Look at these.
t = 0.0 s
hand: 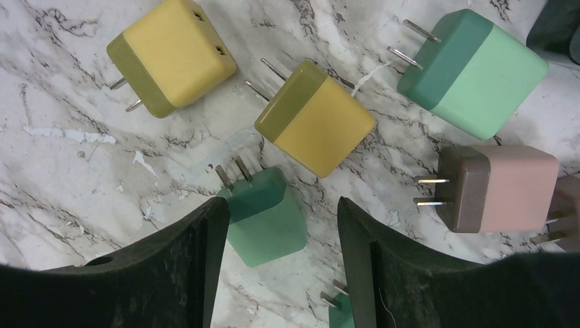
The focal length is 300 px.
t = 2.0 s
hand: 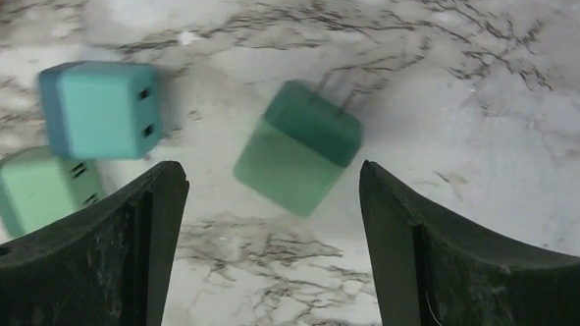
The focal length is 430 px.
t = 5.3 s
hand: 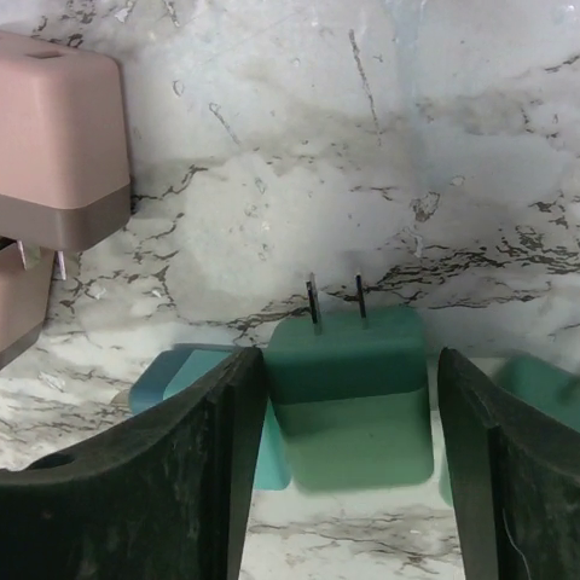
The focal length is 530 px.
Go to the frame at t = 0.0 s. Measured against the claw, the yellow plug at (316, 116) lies right.
